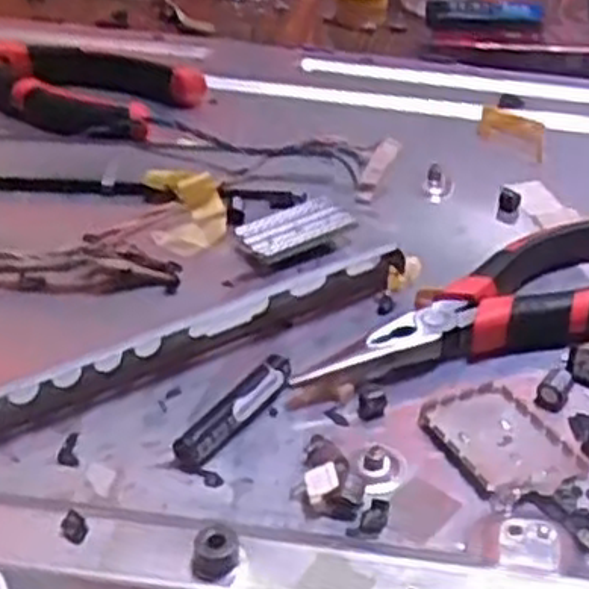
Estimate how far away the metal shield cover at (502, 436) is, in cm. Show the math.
Opposite edges: (450, 391), (546, 495)
Real span ≈ 4.6 cm
Span in the image = √((546 − 450)² + (495 − 391)²) = 142 px
Focal length ≈ 1000 px
Depth = focal length × real span ÷ span in the image = 1000 × 4.6 ÷ 142 = 32.4 cm
